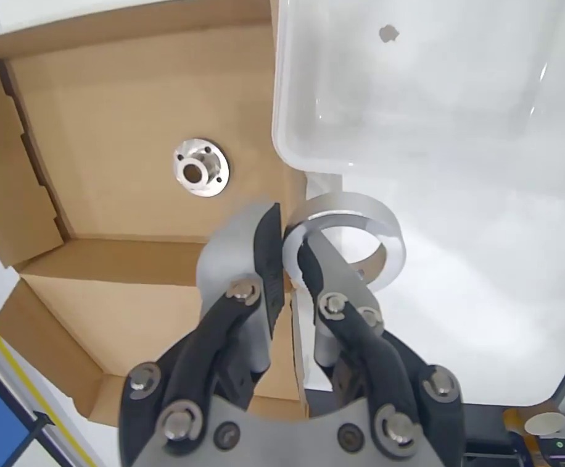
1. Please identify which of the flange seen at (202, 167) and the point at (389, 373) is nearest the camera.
point at (389, 373)
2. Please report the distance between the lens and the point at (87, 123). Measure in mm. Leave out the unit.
279
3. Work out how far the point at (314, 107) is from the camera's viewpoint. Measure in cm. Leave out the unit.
24.3
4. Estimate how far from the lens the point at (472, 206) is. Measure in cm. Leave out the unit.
26.3
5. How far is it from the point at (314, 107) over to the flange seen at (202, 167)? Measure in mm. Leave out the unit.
111
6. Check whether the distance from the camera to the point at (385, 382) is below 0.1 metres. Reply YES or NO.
YES
